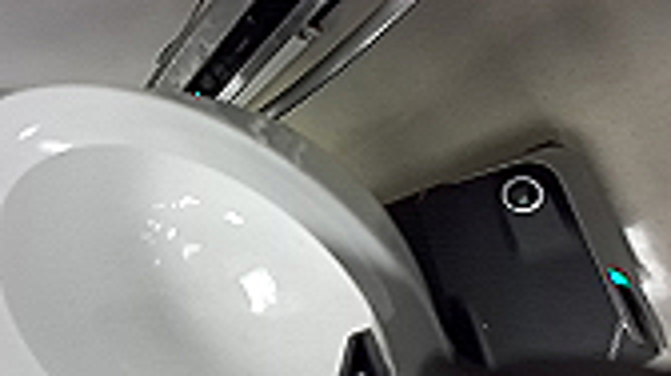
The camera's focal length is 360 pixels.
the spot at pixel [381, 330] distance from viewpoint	12.6 cm
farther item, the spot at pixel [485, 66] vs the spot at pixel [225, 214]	the spot at pixel [485, 66]
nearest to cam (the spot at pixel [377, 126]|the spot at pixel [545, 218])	the spot at pixel [545, 218]
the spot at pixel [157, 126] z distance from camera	13.8 cm
